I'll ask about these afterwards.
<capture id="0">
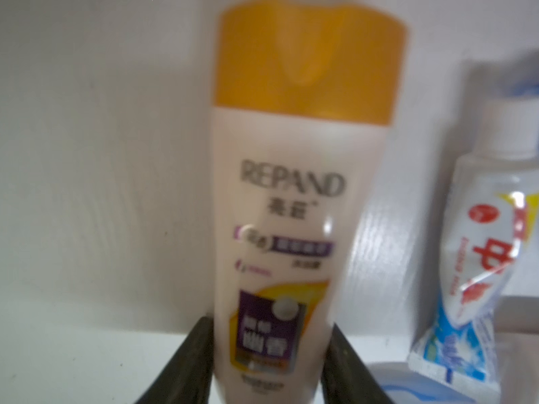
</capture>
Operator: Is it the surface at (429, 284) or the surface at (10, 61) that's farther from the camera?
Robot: The surface at (429, 284).
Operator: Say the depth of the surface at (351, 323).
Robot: 9.5 cm.
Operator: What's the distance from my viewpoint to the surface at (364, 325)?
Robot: 9.5 cm.
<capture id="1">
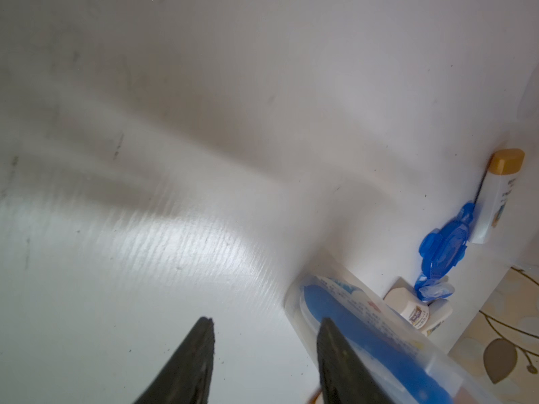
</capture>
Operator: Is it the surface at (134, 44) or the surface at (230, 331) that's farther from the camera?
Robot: The surface at (230, 331).
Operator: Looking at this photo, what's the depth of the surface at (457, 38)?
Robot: 16.7 cm.
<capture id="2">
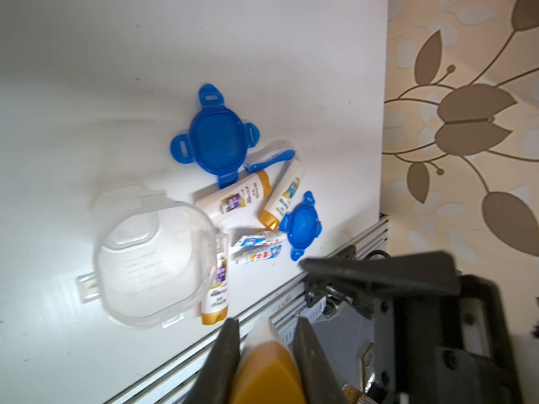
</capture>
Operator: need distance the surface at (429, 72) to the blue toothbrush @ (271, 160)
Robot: 50.9 cm.
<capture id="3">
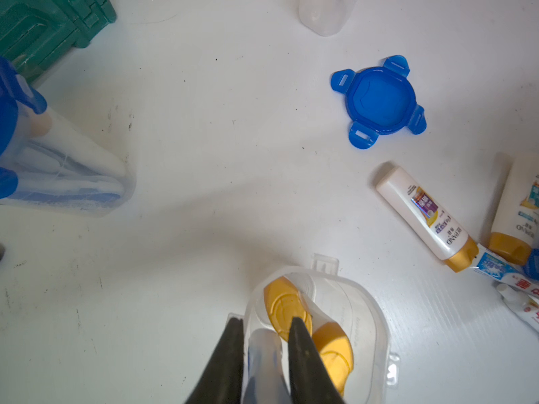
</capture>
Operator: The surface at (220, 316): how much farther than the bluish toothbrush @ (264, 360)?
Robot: 16.2 cm.
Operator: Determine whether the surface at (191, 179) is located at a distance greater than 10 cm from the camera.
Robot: Yes.
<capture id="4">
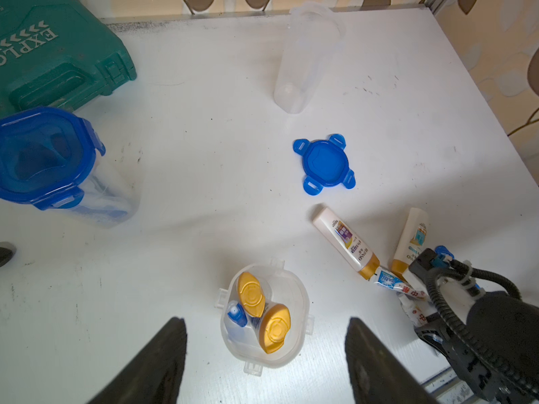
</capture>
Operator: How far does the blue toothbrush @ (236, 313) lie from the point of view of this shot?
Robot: 21.0 cm.
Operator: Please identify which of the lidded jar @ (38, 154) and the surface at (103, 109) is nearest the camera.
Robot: The lidded jar @ (38, 154).
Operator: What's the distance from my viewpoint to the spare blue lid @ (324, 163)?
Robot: 40.4 cm.
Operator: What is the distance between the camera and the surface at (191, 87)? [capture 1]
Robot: 10.0 cm.
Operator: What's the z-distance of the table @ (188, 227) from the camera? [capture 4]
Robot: 33.5 cm.
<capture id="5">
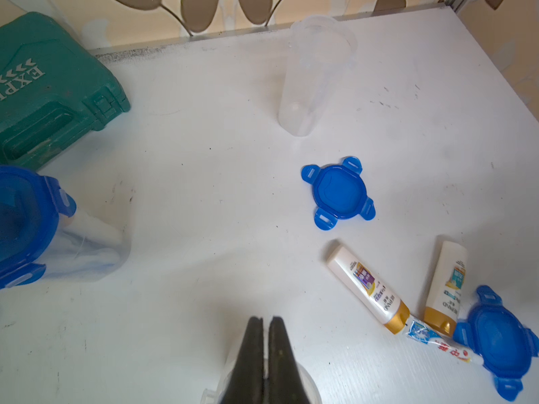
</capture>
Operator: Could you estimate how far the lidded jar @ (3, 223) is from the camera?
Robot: 15.9 cm.
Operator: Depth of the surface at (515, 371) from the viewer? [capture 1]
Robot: 57.9 cm.
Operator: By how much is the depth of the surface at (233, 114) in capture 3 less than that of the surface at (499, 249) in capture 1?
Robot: 17.6 cm.
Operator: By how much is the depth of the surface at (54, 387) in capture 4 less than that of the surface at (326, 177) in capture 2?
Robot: 21.9 cm.
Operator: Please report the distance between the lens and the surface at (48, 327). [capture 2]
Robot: 21.6 cm.
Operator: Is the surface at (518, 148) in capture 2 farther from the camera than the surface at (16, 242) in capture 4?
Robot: Yes.
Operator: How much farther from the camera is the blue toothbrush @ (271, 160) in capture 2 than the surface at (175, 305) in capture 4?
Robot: 5.6 cm.
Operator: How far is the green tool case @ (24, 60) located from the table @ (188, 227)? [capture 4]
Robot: 30.9 cm.
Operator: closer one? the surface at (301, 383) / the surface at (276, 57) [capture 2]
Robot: The surface at (301, 383).
